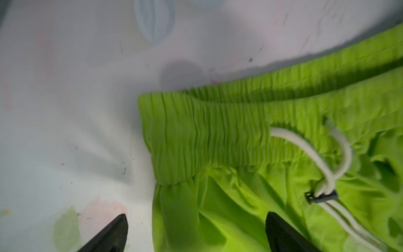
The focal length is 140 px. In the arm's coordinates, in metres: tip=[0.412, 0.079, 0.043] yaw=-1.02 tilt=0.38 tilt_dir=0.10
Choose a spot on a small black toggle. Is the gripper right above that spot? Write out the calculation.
Small black toggle: at (321, 196)
Going straight down, the gripper lands at: (191, 201)
Gap right in the picture ≈ 0.132 m
Gap up in the picture ≈ -0.012 m, after correcting for the viewing angle (in raw pixels, the point is above the landing spot)
Picture right, in the arm's axes = (cos(yaw), sin(yaw)) = (cos(-1.02), sin(-1.02)) = (0.523, -0.852)
Picture up, in the arm's axes = (-sin(yaw), cos(yaw)) = (0.852, 0.523)
Move = gap right · picture right + gap up · picture up = 0.132 · (0.523, -0.852) + (-0.012) · (0.852, 0.523) = (0.059, -0.119) m
Goal = tip + move = (0.412, 0.079) + (0.059, -0.119) = (0.471, -0.040) m
Distance to move = √(0.059² + (-0.119)²) = 0.133 m
Lined up (within 0.02 m)? 0.133 ≥ 0.02, so no
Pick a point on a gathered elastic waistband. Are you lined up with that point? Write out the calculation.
Gathered elastic waistband: at (207, 135)
Going straight down, the gripper lands at: (191, 201)
Gap right in the picture ≈ 0.015 m
Gap up in the picture ≈ 0.048 m
Picture right, in the arm's axes = (cos(yaw), sin(yaw)) = (cos(-1.02), sin(-1.02)) = (0.523, -0.852)
Picture up, in the arm's axes = (-sin(yaw), cos(yaw)) = (0.852, 0.523)
Move = gap right · picture right + gap up · picture up = 0.015 · (0.523, -0.852) + 0.048 · (0.852, 0.523) = (0.049, 0.012) m
Goal = tip + move = (0.412, 0.079) + (0.049, 0.012) = (0.461, 0.091) m
Distance to move = √(0.049² + 0.012²) = 0.050 m
Lined up (within 0.02 m)? 0.050 ≥ 0.02, so no
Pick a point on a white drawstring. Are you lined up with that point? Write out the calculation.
White drawstring: at (309, 149)
Going straight down, the gripper lands at: (191, 201)
Gap right in the picture ≈ 0.106 m
Gap up in the picture ≈ 0.036 m
Picture right, in the arm's axes = (cos(yaw), sin(yaw)) = (cos(-1.02), sin(-1.02)) = (0.523, -0.852)
Picture up, in the arm's axes = (-sin(yaw), cos(yaw)) = (0.852, 0.523)
Move = gap right · picture right + gap up · picture up = 0.106 · (0.523, -0.852) + 0.036 · (0.852, 0.523) = (0.086, -0.071) m
Goal = tip + move = (0.412, 0.079) + (0.086, -0.071) = (0.498, 0.008) m
Distance to move = √(0.086² + (-0.071)²) = 0.112 m
Lined up (within 0.02 m)? 0.112 ≥ 0.02, so no
